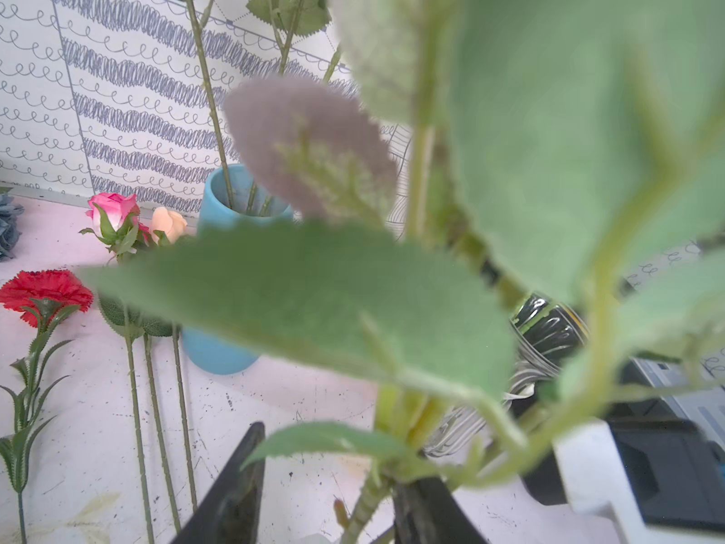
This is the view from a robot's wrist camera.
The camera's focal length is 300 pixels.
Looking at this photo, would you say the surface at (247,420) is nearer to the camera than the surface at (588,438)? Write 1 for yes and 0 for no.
0
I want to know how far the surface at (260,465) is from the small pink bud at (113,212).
~36.2 centimeters.
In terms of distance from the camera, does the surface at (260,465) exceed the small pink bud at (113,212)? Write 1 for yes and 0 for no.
0
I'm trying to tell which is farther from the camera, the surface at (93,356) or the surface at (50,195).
The surface at (50,195).
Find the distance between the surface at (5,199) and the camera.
~29.9 centimeters.
